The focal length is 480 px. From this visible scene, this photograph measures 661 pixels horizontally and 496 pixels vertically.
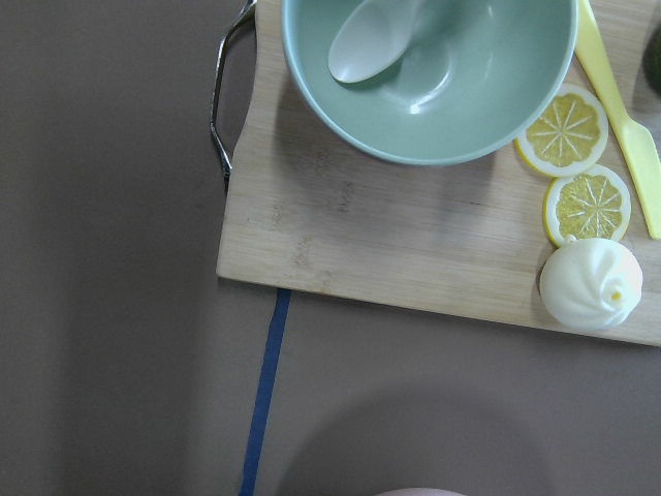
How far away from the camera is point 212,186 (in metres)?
0.300

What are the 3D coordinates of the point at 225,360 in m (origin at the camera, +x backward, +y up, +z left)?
(-0.312, -0.075, 0.069)

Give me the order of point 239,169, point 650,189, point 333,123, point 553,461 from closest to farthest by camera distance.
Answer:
1. point 333,123
2. point 239,169
3. point 650,189
4. point 553,461

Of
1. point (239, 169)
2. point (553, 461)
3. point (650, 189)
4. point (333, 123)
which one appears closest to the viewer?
point (333, 123)

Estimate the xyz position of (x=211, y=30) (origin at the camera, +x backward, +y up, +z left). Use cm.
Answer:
(-29.0, 13.2, 7.3)

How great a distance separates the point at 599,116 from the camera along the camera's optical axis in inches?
11.91

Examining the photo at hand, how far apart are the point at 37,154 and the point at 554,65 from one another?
0.966 feet

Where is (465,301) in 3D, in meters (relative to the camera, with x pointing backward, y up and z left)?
(-0.311, -0.036, -0.088)

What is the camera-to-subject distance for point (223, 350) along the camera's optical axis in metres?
0.311

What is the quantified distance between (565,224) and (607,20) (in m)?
0.131

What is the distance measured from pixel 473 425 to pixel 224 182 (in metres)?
0.235

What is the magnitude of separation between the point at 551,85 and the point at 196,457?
30.5cm

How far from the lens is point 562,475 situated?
33.8 cm

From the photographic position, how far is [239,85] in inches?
11.60

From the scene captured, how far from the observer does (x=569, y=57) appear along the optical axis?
22.1 centimetres

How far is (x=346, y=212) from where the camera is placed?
0.976 ft

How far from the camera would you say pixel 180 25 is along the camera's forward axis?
289 mm

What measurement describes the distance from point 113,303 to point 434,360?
21.3cm

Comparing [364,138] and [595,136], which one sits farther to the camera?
[595,136]

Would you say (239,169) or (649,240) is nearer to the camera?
(239,169)

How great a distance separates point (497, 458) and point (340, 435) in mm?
112

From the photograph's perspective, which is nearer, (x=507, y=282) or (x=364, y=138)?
(x=364, y=138)

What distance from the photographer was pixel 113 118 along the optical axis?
11.48 inches
